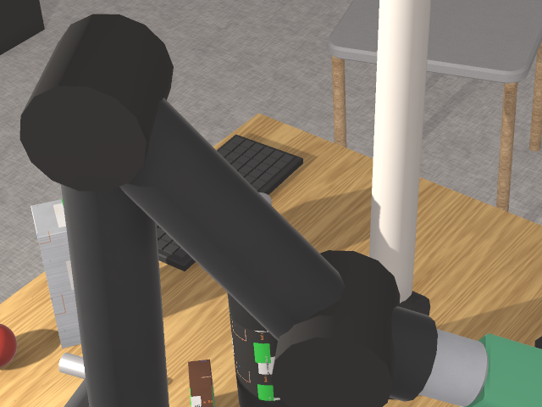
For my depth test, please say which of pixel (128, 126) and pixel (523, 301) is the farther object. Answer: The farther one is pixel (523, 301).
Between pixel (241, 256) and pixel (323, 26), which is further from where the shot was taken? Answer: It's pixel (323, 26).
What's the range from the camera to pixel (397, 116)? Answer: Approximately 1.36 meters.
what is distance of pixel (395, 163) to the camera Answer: It's roughly 1.39 meters from the lens.
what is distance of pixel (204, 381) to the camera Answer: 1.52 meters or so.
